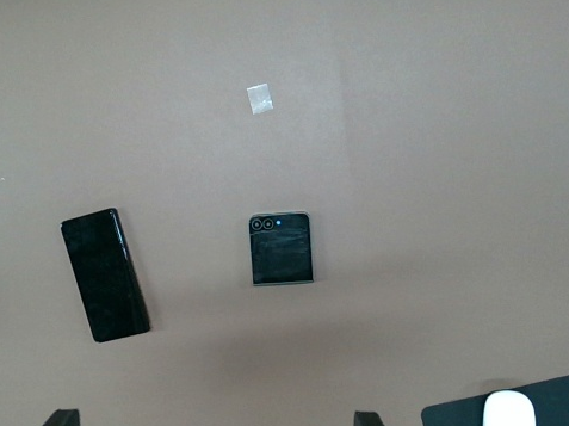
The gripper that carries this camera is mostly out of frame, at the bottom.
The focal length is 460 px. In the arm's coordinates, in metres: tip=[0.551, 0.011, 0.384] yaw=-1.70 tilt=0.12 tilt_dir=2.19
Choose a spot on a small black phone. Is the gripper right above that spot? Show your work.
Small black phone: pixel (280, 248)
Where the gripper would land: (267, 244)
Gap right in the image ≈ 0.016 m
Gap up in the image ≈ -0.005 m
Image right, in the arm's axes = (cos(yaw), sin(yaw)) = (cos(-1.70), sin(-1.70)) = (-0.129, -0.992)
Image up, in the arm's axes = (-sin(yaw), cos(yaw)) = (0.992, -0.129)
Move = gap right × image right + gap up × image up = 0.016 × (-0.129, -0.992) + (-0.005) × (0.992, -0.129) = (-0.007, -0.015) m
Target = tip + move = (0.551, 0.011) + (-0.007, -0.015) = (0.544, -0.004) m
Length of the move = √((-0.007)² + (-0.015)²) = 0.017 m
Lined up (within 0.02 m)? 0.017 < 0.02, so yes
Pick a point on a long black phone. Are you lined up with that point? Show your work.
Long black phone: pixel (104, 275)
Where the gripper would land: (267, 244)
Gap right in the image ≈ -0.200 m
Gap up in the image ≈ -0.037 m
Image right, in the arm's axes = (cos(yaw), sin(yaw)) = (cos(-1.70), sin(-1.70)) = (-0.129, -0.992)
Image up, in the arm's axes = (-sin(yaw), cos(yaw)) = (0.992, -0.129)
Move = gap right × image right + gap up × image up = -0.200 × (-0.129, -0.992) + (-0.037) × (0.992, -0.129) = (-0.011, 0.203) m
Target = tip + move = (0.551, 0.011) + (-0.011, 0.203) = (0.540, 0.214) m
Length of the move = √((-0.011)² + 0.203²) = 0.203 m
Lined up (within 0.02 m)? 0.203 ≥ 0.02, so no
